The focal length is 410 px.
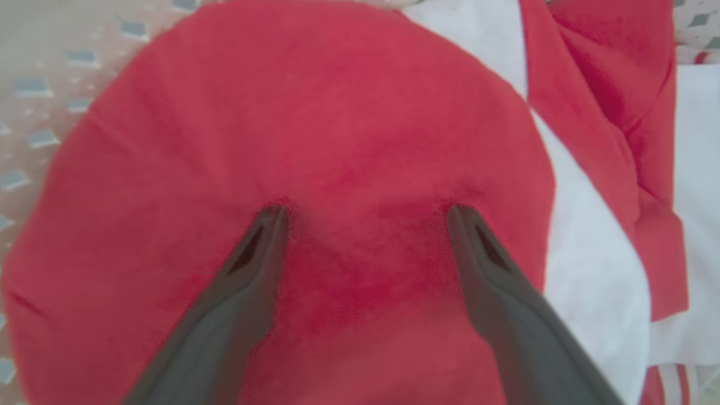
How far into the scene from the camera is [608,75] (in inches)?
4.69

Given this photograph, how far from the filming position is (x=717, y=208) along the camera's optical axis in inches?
5.89

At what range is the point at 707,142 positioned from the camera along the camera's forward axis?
0.471 feet

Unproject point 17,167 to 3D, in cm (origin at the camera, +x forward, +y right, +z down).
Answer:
(10.4, -8.7, -0.9)

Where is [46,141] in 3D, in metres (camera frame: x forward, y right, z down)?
(0.106, -0.081, -0.016)

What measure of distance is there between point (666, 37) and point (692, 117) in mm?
43

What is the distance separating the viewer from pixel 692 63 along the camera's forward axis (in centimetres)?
13.4

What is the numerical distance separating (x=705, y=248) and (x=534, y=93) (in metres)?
0.10

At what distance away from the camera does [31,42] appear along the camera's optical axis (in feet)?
0.24

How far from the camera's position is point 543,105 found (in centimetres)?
11.7

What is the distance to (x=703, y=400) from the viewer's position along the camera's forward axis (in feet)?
0.53

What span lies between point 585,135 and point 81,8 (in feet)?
0.42

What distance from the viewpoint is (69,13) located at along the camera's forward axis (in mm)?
72

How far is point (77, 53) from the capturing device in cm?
8.4

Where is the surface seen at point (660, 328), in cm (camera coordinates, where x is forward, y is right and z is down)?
(15.6, 11.6, 4.9)
